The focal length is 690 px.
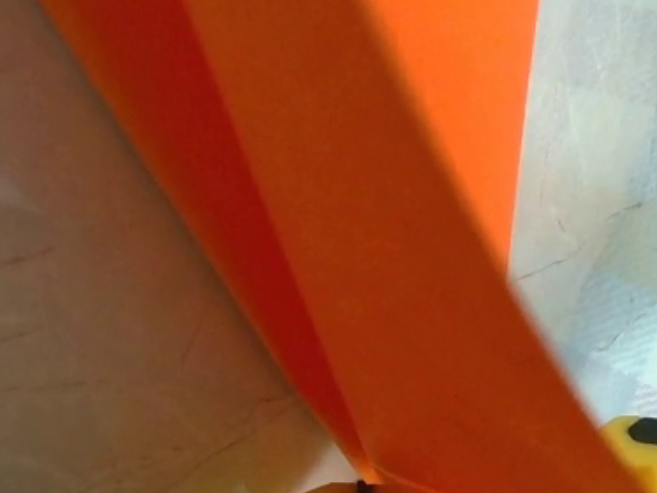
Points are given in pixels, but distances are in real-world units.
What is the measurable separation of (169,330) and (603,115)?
103 mm

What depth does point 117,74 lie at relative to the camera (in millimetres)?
53

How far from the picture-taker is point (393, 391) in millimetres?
80

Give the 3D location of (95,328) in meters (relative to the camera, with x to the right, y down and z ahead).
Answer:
(-0.021, 0.007, 0.062)

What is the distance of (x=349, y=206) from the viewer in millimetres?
71

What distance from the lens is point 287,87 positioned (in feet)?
0.207

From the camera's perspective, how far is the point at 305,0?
6.1 centimetres

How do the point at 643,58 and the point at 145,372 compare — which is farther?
the point at 643,58

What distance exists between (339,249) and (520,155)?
0.054 m

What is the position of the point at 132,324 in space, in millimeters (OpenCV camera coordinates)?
(-18, 7, 65)

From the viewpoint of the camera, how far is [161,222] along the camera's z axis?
63 mm

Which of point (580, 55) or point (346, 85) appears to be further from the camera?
point (580, 55)

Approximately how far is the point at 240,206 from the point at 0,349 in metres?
0.024

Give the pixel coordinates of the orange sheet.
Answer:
(388,189)

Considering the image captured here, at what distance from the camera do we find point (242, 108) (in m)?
0.061

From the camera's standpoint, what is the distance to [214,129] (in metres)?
0.060

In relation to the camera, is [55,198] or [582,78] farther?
[582,78]
